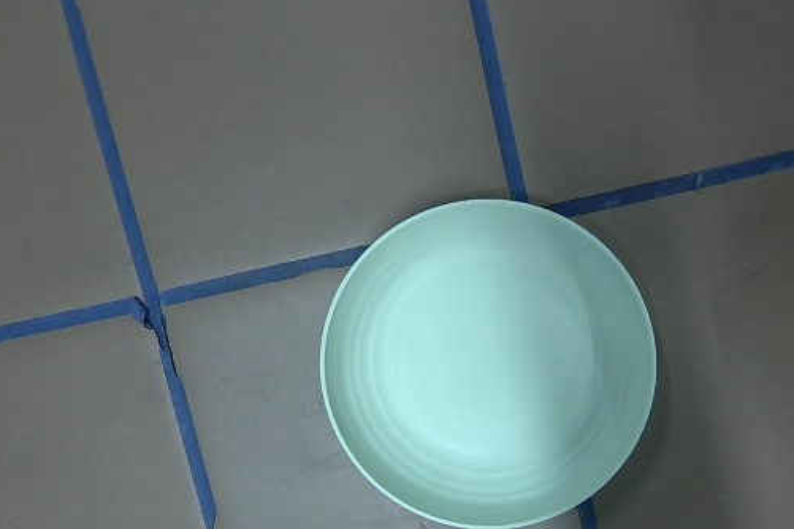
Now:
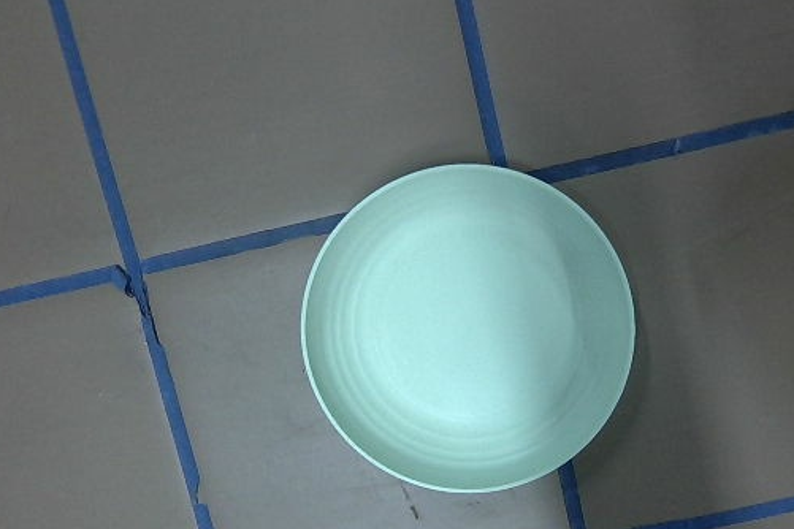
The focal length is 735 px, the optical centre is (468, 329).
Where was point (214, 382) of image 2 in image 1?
[232, 415]
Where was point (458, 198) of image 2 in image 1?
[478, 233]
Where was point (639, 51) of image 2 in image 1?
[661, 86]
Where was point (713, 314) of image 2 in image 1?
[735, 349]
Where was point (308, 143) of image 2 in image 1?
[327, 176]
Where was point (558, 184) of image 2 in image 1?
[578, 218]
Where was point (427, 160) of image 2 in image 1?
[446, 194]
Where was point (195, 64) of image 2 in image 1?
[216, 97]
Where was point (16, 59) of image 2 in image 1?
[37, 92]
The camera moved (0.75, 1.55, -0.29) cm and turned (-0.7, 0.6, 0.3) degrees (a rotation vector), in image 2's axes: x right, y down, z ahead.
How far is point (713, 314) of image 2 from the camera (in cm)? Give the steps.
In image 1: (735, 349)
Lens distortion: small
With the camera's turn undone = (735, 349) rotated by (0.7, -0.6, -0.3) degrees = (726, 339)
Shift in y = 339 - 314 = 25 px
Pixels from centre = 339 - 329 = 10 px
Depth = (focal length · move down - pixels from centre · move ahead) / shift = (735 · 1.55 - 10 · (-0.29)) / 25 = (1139.25 - (-2.9)) / 25 = 1142.15 / 25 = 45.7 cm
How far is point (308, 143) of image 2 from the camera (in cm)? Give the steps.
In image 1: (327, 176)
Lens distortion: small
With the camera's turn undone = (327, 176) rotated by (0.7, -0.6, -0.3) degrees = (318, 167)
Shift in y = 167 - 143 = 24 px
Pixels from centre = 167 - 329 = -162 px
Depth = (focal length · move down - pixels from centre · move ahead) / shift = (735 · 1.55 - (-162) · (-0.29)) / 24 = (1139.25 - 46.98) / 24 = 1092.27 / 24 = 45.5 cm
